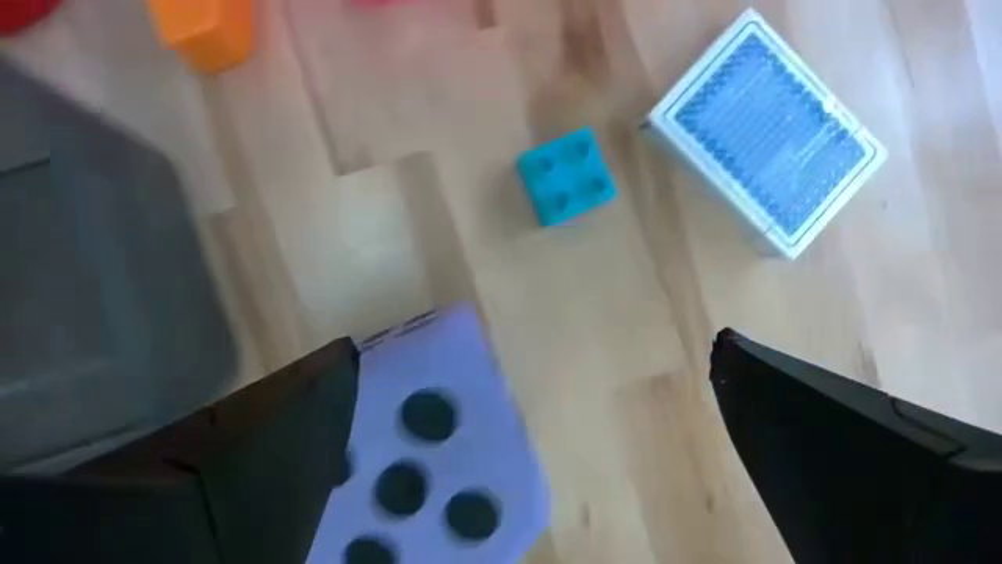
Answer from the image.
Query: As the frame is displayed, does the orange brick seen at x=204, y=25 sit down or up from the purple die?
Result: up
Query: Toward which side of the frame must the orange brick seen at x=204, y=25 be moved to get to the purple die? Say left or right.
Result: right
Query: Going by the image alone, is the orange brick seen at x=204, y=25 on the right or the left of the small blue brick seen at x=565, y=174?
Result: left
